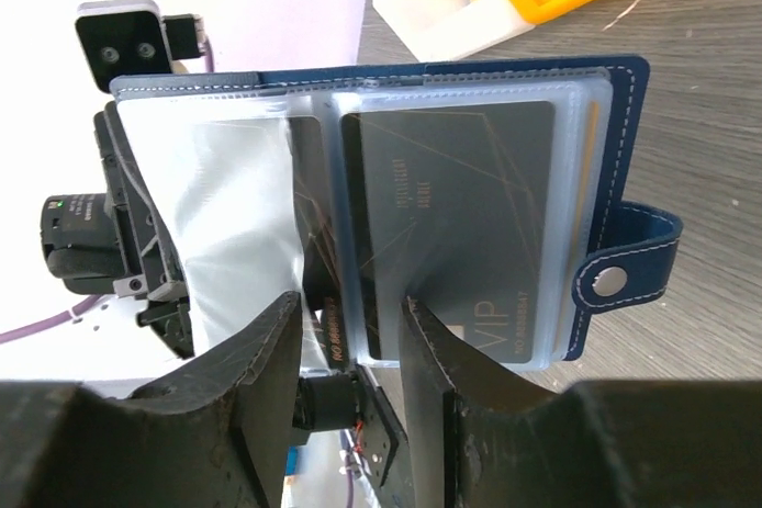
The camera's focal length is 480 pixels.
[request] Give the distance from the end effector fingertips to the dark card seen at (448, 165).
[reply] The fingertips are 5.4 centimetres from the dark card seen at (448, 165).
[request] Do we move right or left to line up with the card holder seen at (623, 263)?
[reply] Confirmed: right.
